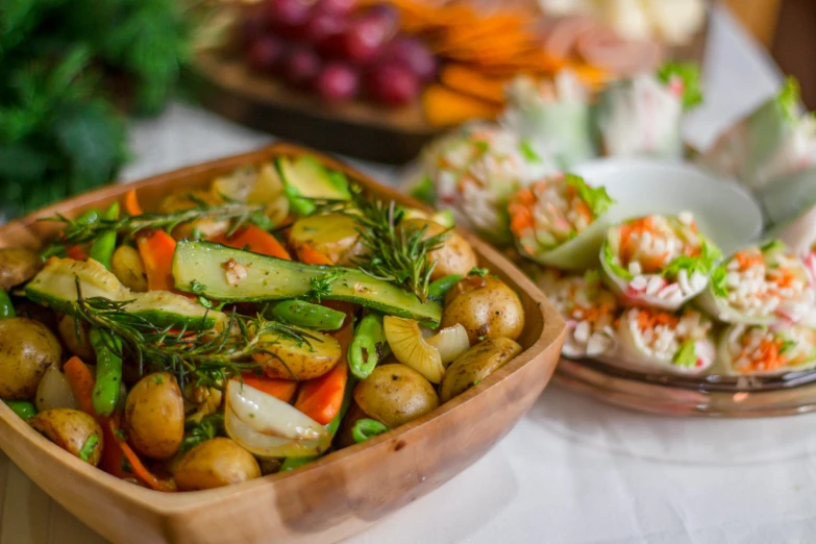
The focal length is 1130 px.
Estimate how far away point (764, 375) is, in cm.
55.6
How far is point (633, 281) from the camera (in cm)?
54.6
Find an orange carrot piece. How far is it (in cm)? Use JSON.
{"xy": [327, 385], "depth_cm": 49.4}
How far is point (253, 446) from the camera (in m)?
0.47
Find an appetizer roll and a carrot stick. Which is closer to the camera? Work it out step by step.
Appetizer roll: pixel (479, 177), depth ≈ 63.6 cm
Carrot stick: pixel (108, 429), depth ≈ 48.3 cm
Compare the depths: 48.3 < 63.6
Answer: carrot stick
